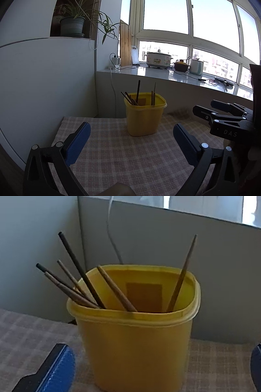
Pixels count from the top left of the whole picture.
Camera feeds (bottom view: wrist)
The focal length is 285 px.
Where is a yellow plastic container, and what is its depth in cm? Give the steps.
Position in the image: (137, 353)
Edges: (78, 325), (190, 335)
Apparent span = sqrt((190 - 78)^2 + (335 - 325)^2) = 112 px
Physical span ≈ 12.0 cm
Distance from the camera = focal length * physical span / apparent span = 285 * 12.0 / 112 = 30.5 cm
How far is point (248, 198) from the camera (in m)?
0.60
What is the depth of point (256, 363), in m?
0.10
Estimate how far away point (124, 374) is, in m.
0.32
